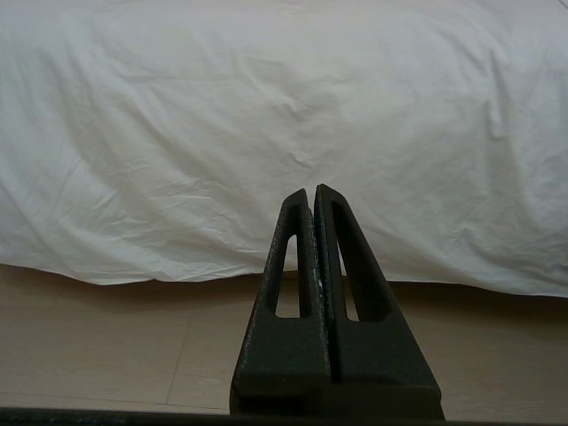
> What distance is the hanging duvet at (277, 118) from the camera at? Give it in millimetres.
About 572 mm from the camera.
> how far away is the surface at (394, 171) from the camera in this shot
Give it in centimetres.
Its depth is about 58.2 cm.
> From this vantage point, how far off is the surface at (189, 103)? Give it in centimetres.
57.4 cm or so.
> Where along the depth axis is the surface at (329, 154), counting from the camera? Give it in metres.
Its depth is about 0.581 m.
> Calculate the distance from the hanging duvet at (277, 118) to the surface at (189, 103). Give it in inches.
approx 5.2 in
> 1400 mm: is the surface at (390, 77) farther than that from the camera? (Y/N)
N
